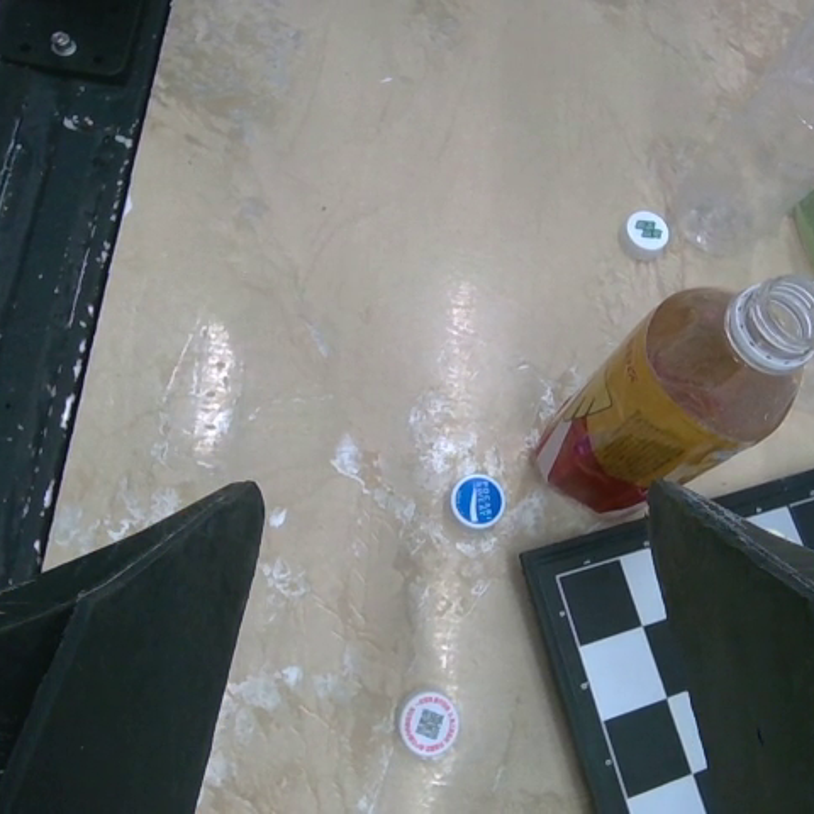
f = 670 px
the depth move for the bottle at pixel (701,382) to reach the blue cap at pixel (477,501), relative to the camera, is farther
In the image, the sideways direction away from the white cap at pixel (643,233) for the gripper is left.
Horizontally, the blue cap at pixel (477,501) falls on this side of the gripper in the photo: right
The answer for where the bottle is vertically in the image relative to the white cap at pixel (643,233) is down.
